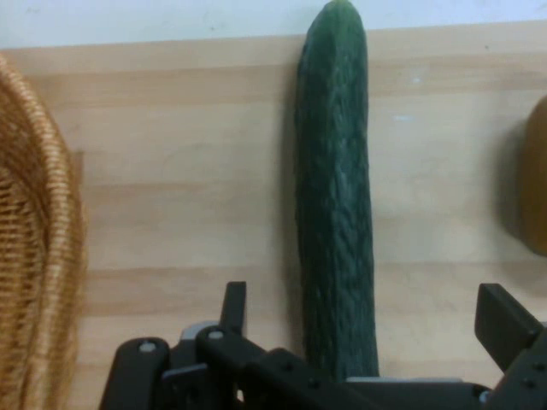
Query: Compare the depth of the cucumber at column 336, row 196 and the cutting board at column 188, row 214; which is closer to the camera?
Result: the cucumber
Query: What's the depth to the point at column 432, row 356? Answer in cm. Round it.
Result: 25 centimetres
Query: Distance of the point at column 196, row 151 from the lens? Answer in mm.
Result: 284 millimetres
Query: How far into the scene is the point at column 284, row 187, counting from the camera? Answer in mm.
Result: 276 millimetres
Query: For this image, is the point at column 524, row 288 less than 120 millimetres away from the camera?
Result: no
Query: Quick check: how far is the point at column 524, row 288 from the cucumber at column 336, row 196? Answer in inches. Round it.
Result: 4 inches
